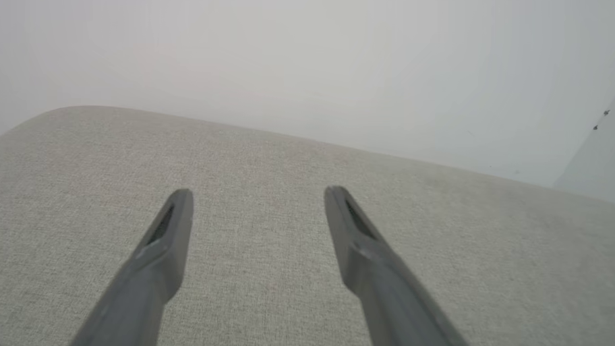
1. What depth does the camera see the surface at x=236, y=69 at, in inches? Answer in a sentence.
From the lens, the surface at x=236, y=69 is about 23 in away.
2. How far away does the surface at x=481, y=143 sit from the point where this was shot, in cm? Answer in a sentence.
From the viewpoint of this photo, the surface at x=481, y=143 is 75 cm away.
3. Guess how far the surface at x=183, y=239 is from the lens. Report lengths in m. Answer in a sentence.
In this image, the depth of the surface at x=183, y=239 is roughly 0.09 m.
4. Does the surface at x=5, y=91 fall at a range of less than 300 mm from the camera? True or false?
False.
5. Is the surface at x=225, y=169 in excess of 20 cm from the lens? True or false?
True.
